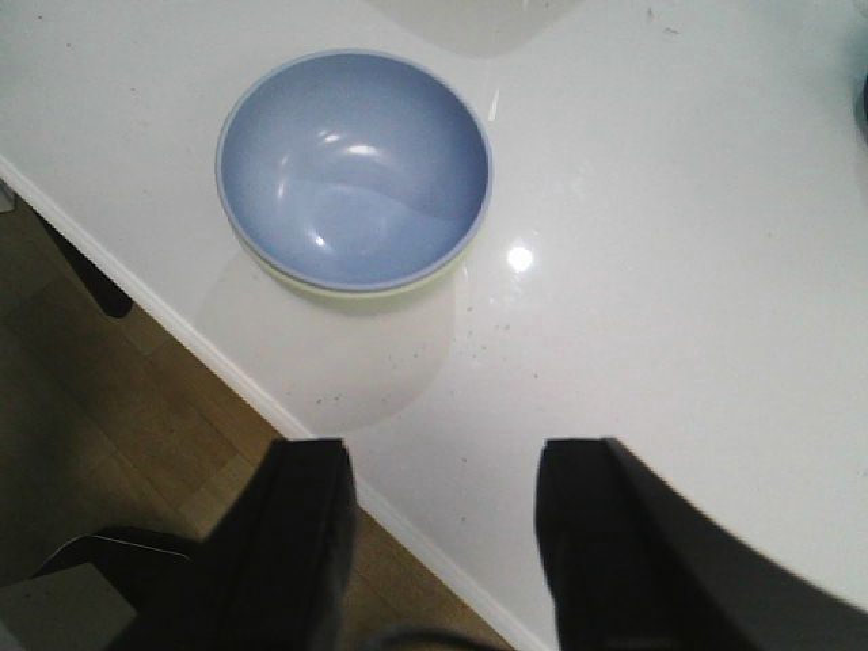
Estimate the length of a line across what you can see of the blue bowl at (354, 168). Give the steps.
True size ≈ 13.2 cm
Edge pixels: (217, 172), (488, 172)
Apparent size = 488 - 217 = 271 px
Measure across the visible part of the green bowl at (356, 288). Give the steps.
True size ≈ 13.2 cm
Edge pixels: (217, 173), (488, 173)
Apparent size = 488 - 217 = 271 px
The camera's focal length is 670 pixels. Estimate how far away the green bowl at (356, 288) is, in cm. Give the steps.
Depth = focal length · true size / apparent size = 670 · 13.2 / 271 = 32.6 cm
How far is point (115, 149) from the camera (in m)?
0.411
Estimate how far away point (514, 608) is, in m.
0.305
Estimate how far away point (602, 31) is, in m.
0.484
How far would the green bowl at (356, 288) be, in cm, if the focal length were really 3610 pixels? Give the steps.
Depth = focal length · true size / apparent size = 3610 · 13.2 / 271 = 175.8 cm
